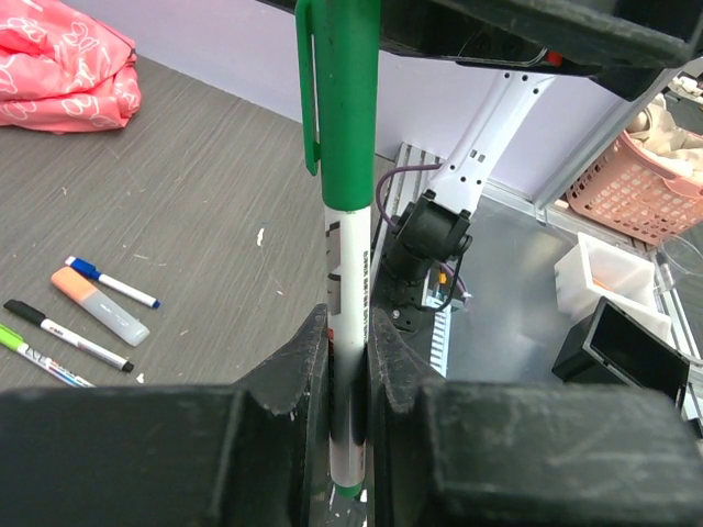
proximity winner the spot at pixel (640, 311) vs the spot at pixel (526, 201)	spot at pixel (640, 311)
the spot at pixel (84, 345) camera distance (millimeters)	424
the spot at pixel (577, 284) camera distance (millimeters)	652
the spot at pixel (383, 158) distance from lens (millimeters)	774
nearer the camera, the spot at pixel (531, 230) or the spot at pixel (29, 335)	spot at pixel (29, 335)
